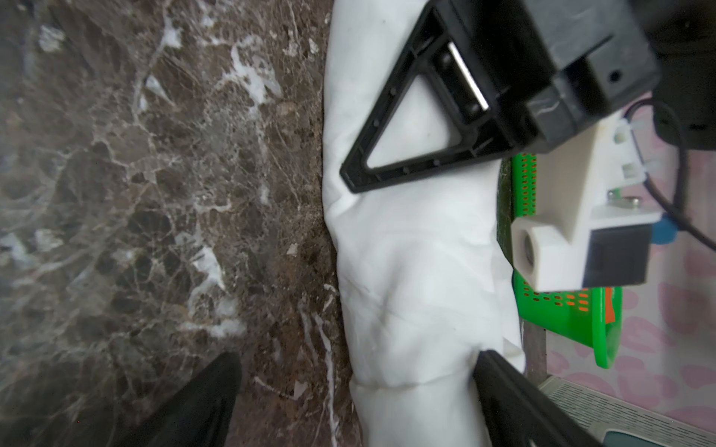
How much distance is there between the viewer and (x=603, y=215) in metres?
0.118

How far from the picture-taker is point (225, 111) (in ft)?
0.404

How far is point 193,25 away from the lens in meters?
0.115

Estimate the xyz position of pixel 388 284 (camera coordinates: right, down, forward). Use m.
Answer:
(0.016, 0.027, 0.120)

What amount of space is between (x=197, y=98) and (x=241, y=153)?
28 mm

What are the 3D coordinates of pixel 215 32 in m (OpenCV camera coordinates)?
(-0.068, -0.086, 0.121)

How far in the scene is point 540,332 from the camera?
0.456m

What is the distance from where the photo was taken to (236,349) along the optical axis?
12.4 cm

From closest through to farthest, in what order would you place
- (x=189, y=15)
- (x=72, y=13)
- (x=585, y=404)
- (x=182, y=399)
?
(x=182, y=399) < (x=72, y=13) < (x=189, y=15) < (x=585, y=404)

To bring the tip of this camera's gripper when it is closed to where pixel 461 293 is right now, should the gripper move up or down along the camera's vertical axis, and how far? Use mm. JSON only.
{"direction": "up", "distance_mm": 22}

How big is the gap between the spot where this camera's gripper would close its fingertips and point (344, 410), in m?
0.095

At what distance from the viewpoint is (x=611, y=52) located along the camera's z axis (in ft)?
0.272

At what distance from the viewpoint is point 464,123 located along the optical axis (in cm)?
11.8

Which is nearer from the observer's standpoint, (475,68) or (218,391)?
(218,391)

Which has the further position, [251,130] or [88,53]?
[251,130]

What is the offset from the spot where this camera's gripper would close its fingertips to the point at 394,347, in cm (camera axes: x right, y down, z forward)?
(1.7, 0.0, 1.6)

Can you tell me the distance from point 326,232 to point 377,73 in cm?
8.8

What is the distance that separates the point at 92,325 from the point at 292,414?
0.103 meters

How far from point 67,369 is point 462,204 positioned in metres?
0.166

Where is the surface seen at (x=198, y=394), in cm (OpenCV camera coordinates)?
(-4.5, 4.5, 7.1)

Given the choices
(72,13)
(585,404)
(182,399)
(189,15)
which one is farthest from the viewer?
(585,404)

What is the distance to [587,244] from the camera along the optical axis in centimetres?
12.1

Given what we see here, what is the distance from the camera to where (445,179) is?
123mm

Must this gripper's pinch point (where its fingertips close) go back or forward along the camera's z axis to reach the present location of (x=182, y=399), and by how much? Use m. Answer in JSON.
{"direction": "back", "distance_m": 0.027}

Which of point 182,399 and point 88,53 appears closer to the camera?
point 182,399

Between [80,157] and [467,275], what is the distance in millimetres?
159

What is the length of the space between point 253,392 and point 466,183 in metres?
0.145
